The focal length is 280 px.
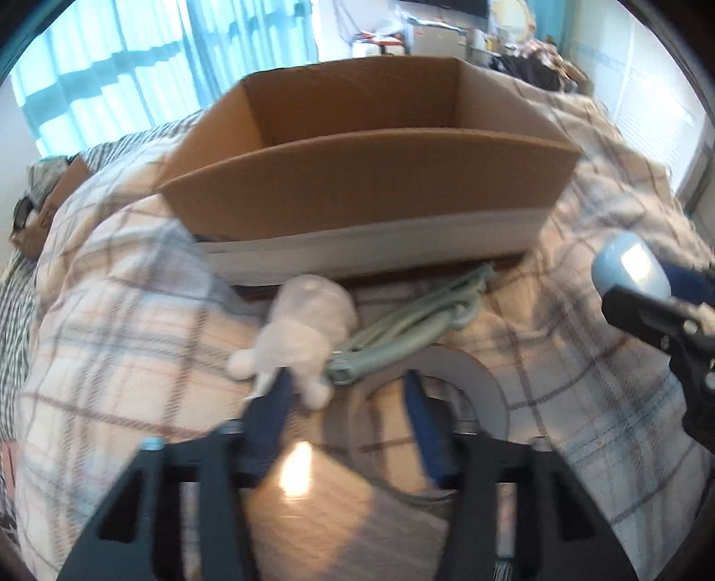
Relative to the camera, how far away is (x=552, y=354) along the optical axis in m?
0.14

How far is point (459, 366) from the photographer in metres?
0.14

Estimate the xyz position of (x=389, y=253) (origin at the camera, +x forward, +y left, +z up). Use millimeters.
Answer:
(147, -23, 29)

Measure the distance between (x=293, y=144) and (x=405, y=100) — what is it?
20.7cm

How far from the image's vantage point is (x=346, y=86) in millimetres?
199

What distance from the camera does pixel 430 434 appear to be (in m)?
0.08

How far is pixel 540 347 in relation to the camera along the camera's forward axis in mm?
143

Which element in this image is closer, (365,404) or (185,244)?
(365,404)

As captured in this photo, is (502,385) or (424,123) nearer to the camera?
(502,385)

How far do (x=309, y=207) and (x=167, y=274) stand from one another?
116mm

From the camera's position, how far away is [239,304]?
170 millimetres

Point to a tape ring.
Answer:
(469, 380)

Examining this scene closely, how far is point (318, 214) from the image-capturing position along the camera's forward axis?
11.8 cm

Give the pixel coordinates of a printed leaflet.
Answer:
[309,505]

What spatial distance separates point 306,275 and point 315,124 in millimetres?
189

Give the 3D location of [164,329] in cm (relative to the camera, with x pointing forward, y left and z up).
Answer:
(12.9, 10.2, -1.3)

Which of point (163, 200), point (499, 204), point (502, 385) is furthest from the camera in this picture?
point (502, 385)

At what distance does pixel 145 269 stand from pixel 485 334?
22.9 centimetres

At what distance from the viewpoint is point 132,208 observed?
0.18 m
